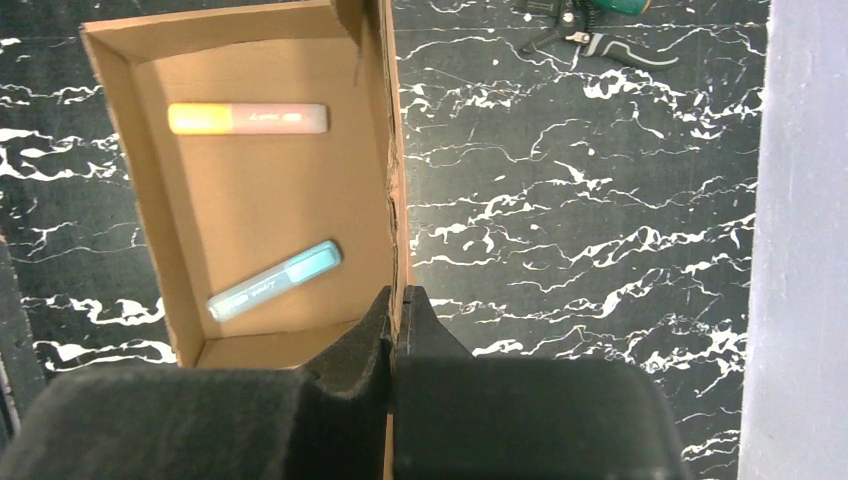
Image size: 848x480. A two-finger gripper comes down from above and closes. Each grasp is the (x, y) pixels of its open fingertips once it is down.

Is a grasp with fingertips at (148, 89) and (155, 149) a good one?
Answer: No

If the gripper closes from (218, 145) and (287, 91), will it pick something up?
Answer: No

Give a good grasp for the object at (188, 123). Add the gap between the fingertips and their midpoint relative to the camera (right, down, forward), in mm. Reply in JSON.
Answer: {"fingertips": [[250, 88], [255, 147]], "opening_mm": 45, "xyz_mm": [-137, -100, 344]}

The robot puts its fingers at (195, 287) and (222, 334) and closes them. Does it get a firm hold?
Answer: No

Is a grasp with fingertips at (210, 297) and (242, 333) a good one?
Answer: No

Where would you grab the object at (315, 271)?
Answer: [[267, 254], [294, 300]]

